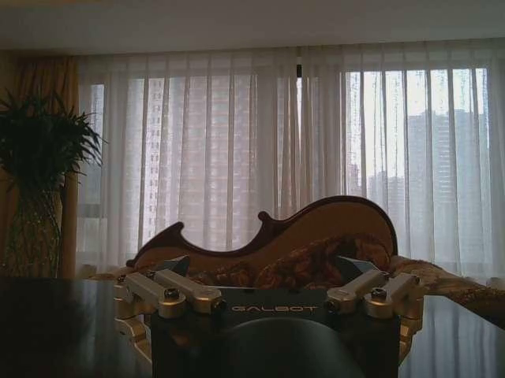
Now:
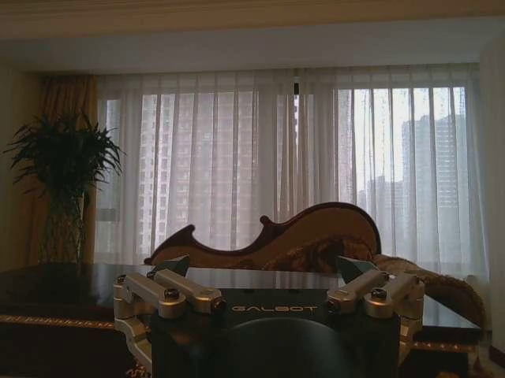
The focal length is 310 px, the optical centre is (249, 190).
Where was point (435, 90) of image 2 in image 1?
[454, 71]
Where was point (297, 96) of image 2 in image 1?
[300, 79]
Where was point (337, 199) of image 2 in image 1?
[344, 193]
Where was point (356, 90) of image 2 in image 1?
[366, 72]
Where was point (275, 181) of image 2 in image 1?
[276, 173]
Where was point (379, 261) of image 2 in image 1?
[398, 264]
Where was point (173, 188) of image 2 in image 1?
[163, 181]
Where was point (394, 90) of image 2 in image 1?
[408, 71]
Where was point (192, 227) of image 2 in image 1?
[180, 225]
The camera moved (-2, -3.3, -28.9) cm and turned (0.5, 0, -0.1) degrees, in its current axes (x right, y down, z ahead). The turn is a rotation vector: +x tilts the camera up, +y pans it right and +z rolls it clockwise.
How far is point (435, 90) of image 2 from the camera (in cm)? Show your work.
Match in image 1: (454, 71)
Lens distortion: small
Without the rotation = (454, 71) rotated by (-0.5, 0, 0.1) degrees = (454, 74)
Parallax in x = 454 - 435 = 19 px
Pixels from centre = 454 - 249 = 205 px
Depth = (focal length * move right - pixels from centre * move ahead) / parallax = (310 * (-2) - 205 * (-28.9)) / 19 = (-620 - (-5924.5)) / 19 = 5304.5 / 19 = 279.2 cm
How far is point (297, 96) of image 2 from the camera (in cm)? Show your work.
Match in image 1: (300, 79)
Lens distortion: small
Without the rotation = (300, 79) rotated by (-0.5, 0, 0.1) degrees = (300, 82)
Parallax in y = 82 - 96 = -14 px
Pixels from centre = 82 - 190 = -108 px
Depth = (focal length * move down - pixels from centre * move ahead) / parallax = (310 * (-3.3) - (-108) * (-28.9)) / (-14) = (-1023 - 3121.2) / (-14) = -4144.2 / (-14) = 296.0 cm
